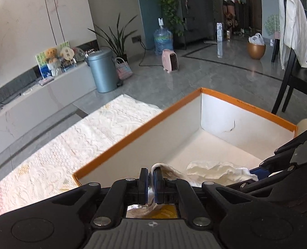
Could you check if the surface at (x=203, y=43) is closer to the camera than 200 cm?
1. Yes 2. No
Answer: 2.
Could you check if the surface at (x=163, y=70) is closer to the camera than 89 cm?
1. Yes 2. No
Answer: 2.
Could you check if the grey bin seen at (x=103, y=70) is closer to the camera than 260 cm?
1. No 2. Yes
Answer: 2.
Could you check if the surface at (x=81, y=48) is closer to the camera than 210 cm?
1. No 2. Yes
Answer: 2.
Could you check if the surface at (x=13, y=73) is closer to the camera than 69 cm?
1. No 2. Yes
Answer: 1.
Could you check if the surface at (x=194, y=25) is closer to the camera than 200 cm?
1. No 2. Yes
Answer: 1.
